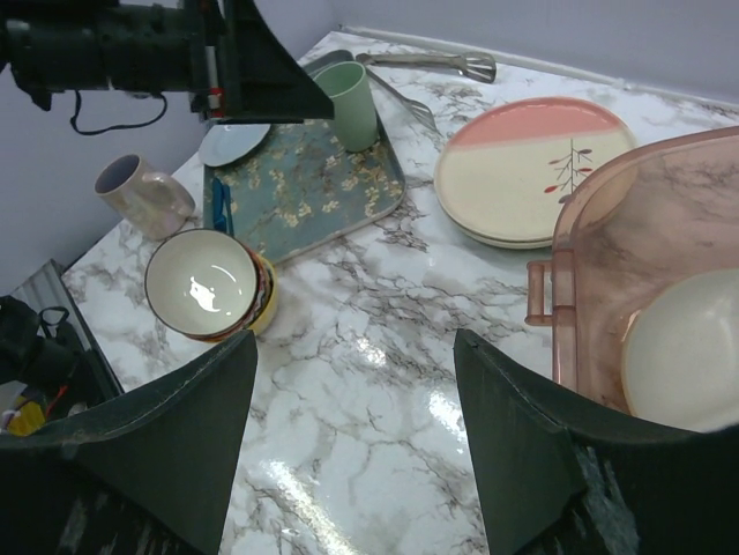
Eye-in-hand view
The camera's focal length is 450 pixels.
Question: Work out how much farther pixel (389, 235) lies from the camera than pixel (626, 160) does. Tell me briefly.
Answer: Depth difference is 25.6 centimetres.

Question: Say how far pixel (147, 516) is from pixel (296, 315). Tell me briefly.
Answer: About 48.1 centimetres.

Question: Farther one, pixel (116, 26) or pixel (378, 42)? Tell me briefly.
Answer: Pixel (378, 42) is further.

Question: What is the depth value of pixel (147, 516)? Tell me briefly.
Answer: Around 7.7 centimetres.

Question: the camera and pixel (296, 315) less than 20 centimetres apart? Answer yes or no.
Answer: no

Question: distance from camera to pixel (658, 371)? Tell me briefly.
Answer: About 35.8 centimetres from the camera.

Question: Please estimate how far pixel (626, 160) lies from pixel (389, 235). Tell me briefly.
Answer: The distance is about 30.1 centimetres.

Question: Distance between pixel (378, 42) and pixel (116, 26) please
Tell me briefly.
Answer: 64.8 centimetres or so.

